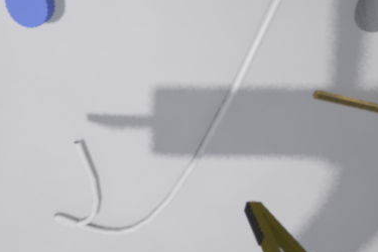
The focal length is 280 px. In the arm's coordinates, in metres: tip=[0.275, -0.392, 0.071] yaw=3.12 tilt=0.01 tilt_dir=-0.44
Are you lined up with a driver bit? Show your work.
Driver bit: pixel (371, 107)
Spot straight below the gripper: (125, 114)
Gap right in the image ≈ 0.144 m
Gap up in the image ≈ 0.009 m
Image right, in the arm's axes = (cos(yaw), sin(yaw)) = (cos(3.12), sin(3.12)) = (-1.000, 0.022)
Image up, in the arm's axes = (-sin(yaw), cos(yaw)) = (-0.022, -1.000)
Move = gap right · image right + gap up · image up = 0.144 · (-1.000, 0.022) + 0.009 · (-0.022, -1.000) = (-0.144, -0.006) m
New position = tip + move = (0.275, -0.392) + (-0.144, -0.006) = (0.131, -0.398) m
Length of the move = √((-0.144)² + (-0.006)²) = 0.144 m
Lined up (within 0.02 m)? 0.144 ≥ 0.02, so no
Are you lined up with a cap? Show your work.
Cap: pixel (29, 3)
Spot straight below the gripper: (125, 114)
Gap right in the image ≈ -0.040 m
Gap up in the image ≈ 0.060 m
Image right, in the arm's axes = (cos(yaw), sin(yaw)) = (cos(3.12), sin(3.12)) = (-1.000, 0.022)
Image up, in the arm's axes = (-sin(yaw), cos(yaw)) = (-0.022, -1.000)
Move = gap right · image right + gap up · image up = -0.040 · (-1.000, 0.022) + 0.060 · (-0.022, -1.000) = (0.039, -0.061) m
New position = tip + move = (0.275, -0.392) + (0.039, -0.061) = (0.314, -0.453) m
Length of the move = √(0.039² + (-0.061)²) = 0.072 m
Lined up (within 0.02 m)? 0.072 ≥ 0.02, so no
